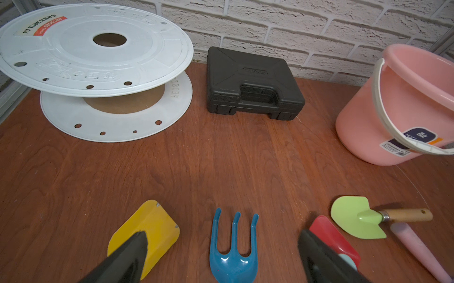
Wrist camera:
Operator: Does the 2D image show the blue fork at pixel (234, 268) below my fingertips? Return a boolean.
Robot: true
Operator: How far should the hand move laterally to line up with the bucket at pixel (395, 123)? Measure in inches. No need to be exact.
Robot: right 12 in
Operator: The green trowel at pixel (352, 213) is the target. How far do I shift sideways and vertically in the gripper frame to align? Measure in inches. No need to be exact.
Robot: right 10 in, then down 6 in
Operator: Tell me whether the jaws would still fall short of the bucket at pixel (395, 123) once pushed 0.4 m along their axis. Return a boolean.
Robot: false
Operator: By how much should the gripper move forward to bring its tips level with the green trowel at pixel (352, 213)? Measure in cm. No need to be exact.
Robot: 15 cm
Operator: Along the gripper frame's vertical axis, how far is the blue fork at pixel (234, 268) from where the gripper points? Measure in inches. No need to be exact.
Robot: down 6 in
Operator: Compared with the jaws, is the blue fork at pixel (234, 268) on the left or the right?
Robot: right
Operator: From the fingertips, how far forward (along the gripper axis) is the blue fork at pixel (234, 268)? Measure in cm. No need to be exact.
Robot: 6 cm
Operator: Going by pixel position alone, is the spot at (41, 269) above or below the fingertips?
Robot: below
